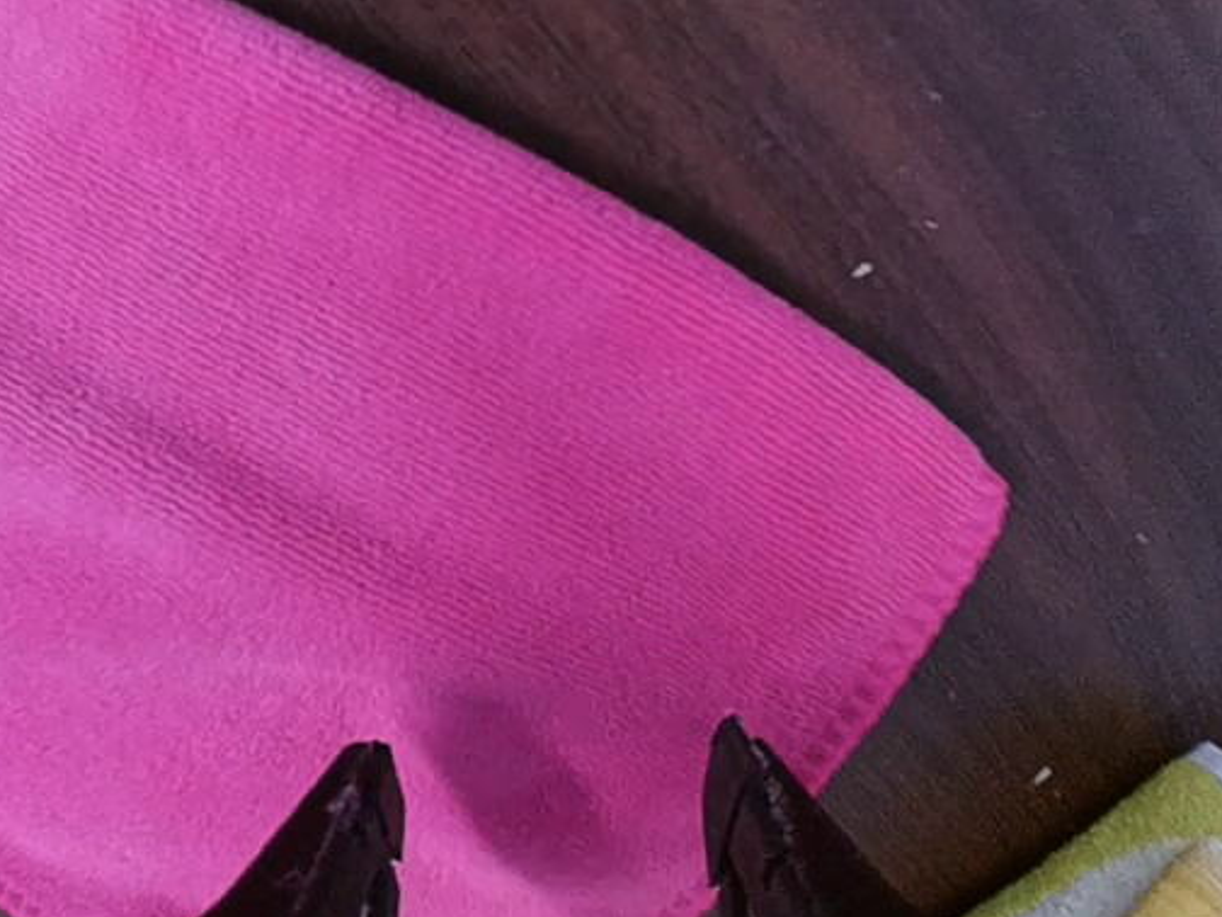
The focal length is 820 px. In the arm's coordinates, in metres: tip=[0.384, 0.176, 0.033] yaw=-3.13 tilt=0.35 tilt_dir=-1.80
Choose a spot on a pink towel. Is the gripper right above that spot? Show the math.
Pink towel: at (231, 420)
Where the gripper would land: (549, 739)
Gap right in the image: about -0.038 m
Gap up in the image: about 0.044 m
Image right, in the arm's axes = (cos(yaw), sin(yaw)) = (cos(-3.13), sin(-3.13)) = (-1.000, -0.012)
Image up, in the arm's axes = (-sin(yaw), cos(yaw)) = (0.012, -1.000)
Move = gap right * image right + gap up * image up = -0.038 * (-1.000, -0.012) + 0.044 * (0.012, -1.000) = (0.039, -0.044) m
Goal = tip + move = (0.384, 0.176) + (0.039, -0.044) = (0.423, 0.132) m
Length of the move = sqrt(0.039^2 + (-0.044)^2) = 0.059 m
Lined up (within 0.02 m)? 0.059 >= 0.02, so no
